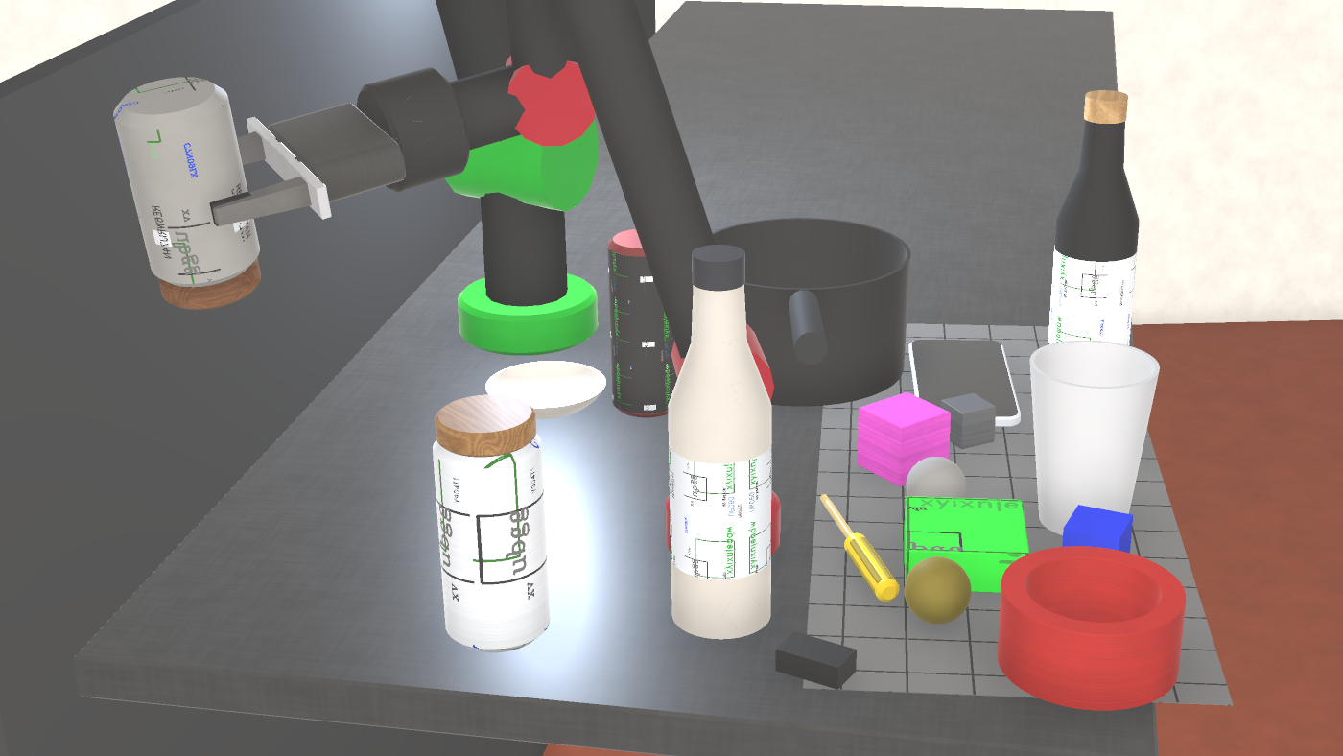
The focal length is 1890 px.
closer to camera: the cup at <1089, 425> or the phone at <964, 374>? The cup
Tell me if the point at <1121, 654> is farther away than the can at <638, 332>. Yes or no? No
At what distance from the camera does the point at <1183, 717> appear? About 2.50 m
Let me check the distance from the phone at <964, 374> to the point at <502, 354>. About 0.37 m
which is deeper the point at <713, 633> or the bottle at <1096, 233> The bottle at <1096, 233>
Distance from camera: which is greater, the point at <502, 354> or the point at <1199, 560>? The point at <1199, 560>
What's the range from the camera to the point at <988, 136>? About 2.11 m
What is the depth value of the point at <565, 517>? About 1.27 m
